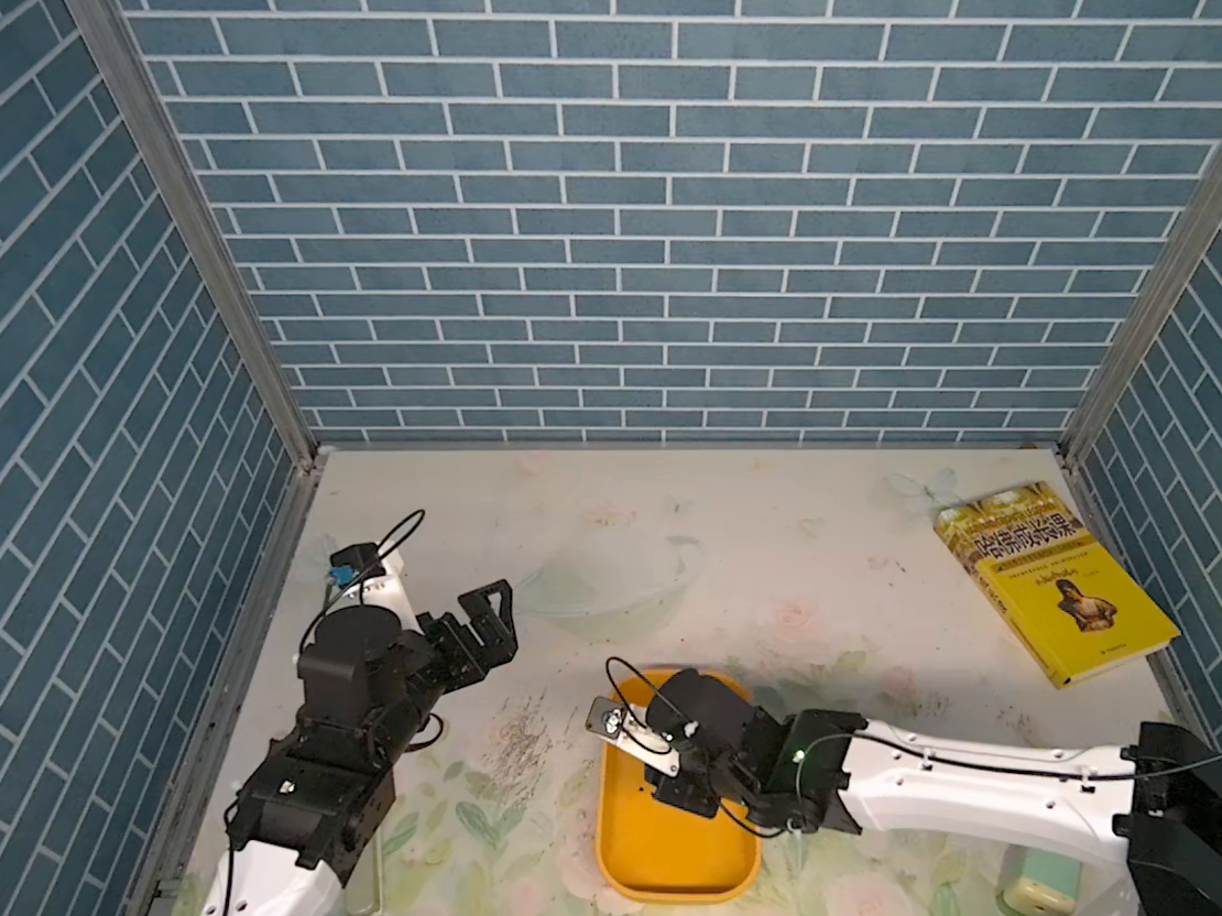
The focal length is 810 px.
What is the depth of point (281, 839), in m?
0.50
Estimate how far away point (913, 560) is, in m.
1.11
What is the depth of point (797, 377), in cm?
117.6
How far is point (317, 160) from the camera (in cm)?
92.7
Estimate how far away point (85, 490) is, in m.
0.79
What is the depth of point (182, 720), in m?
0.96
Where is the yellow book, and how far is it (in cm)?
(1083, 615), 100.8 cm
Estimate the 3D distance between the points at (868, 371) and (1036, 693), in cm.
49.0
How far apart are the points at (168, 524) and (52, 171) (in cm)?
37.2
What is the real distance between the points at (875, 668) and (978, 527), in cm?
25.7
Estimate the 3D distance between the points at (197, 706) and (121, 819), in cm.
17.3
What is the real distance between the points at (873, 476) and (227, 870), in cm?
96.5
